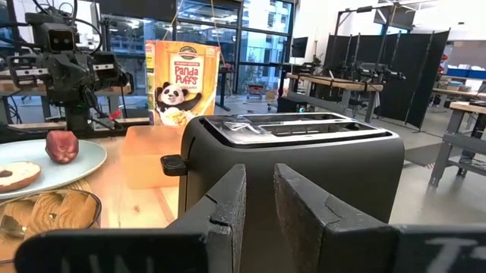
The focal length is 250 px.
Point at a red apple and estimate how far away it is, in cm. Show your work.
Position in the image: (61, 140)
Endpoints: (62, 130), (62, 163)
Size in the image = 163 − 130 = 33 px
Actual size ≈ 6.6 cm
Distance = focal length × actual size / size in the image = 250 × 6.6 / 33 = 50.0 cm
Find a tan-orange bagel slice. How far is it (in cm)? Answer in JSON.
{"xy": [19, 173], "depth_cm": 41.5}
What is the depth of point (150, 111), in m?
0.64
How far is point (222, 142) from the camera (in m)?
0.20
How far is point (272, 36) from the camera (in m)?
4.10
